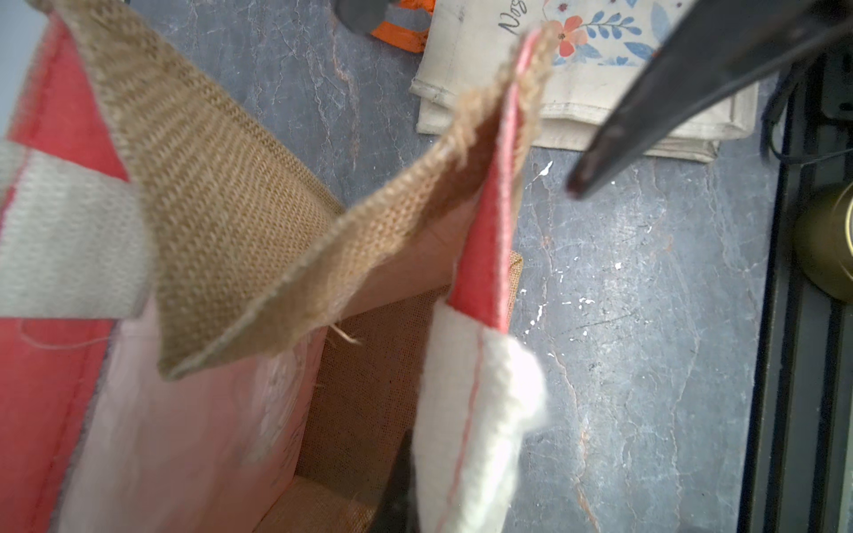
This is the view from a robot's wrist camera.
1. Sideways and up-down adjustment to point the claw at the canvas bag at x=197, y=156?
Left 6.0 cm, then up 7.7 cm
2. How much more must the gripper move forward for its fingers to be level with the canvas bag at x=197, y=156?
2.1 cm
